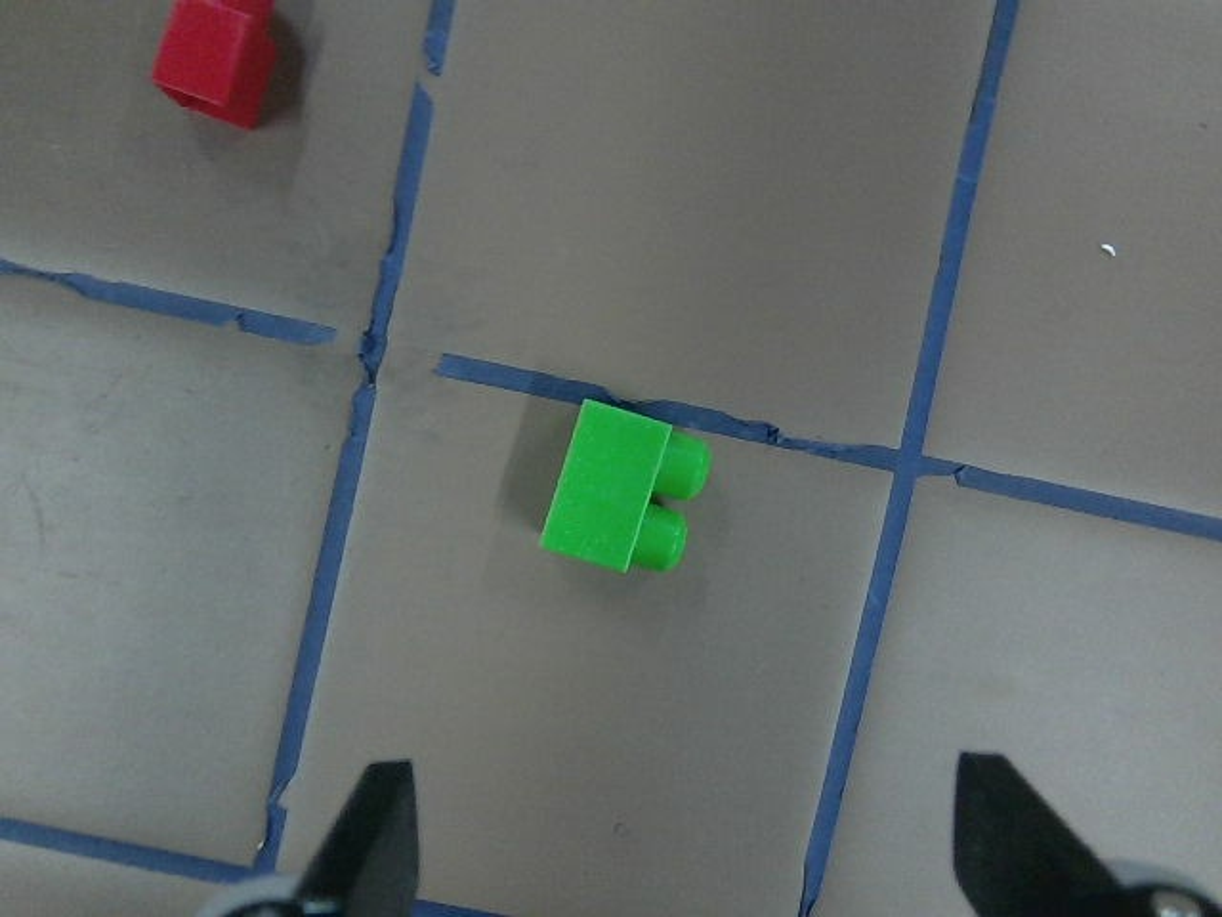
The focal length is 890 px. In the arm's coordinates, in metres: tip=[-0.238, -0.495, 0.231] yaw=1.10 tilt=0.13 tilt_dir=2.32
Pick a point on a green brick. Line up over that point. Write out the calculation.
Green brick: at (621, 488)
Spot straight below the gripper: (620, 597)
Error right in the picture ≈ 0.001 m
Error up in the picture ≈ 0.050 m
Picture right, in the arm's axes = (cos(yaw), sin(yaw)) = (cos(1.10), sin(1.10)) = (0.454, 0.891)
Picture up, in the arm's axes = (-sin(yaw), cos(yaw)) = (-0.891, 0.454)
Move = error right · picture right + error up · picture up = 0.001 · (0.454, 0.891) + 0.050 · (-0.891, 0.454) = (-0.044, 0.024) m
New position = tip + move = (-0.238, -0.495) + (-0.044, 0.024) = (-0.282, -0.471) m
Distance to move = √((-0.044)² + 0.024²) = 0.050 m
Lined up before the move (within 0.02 m)? 0.050 ≥ 0.02, so no
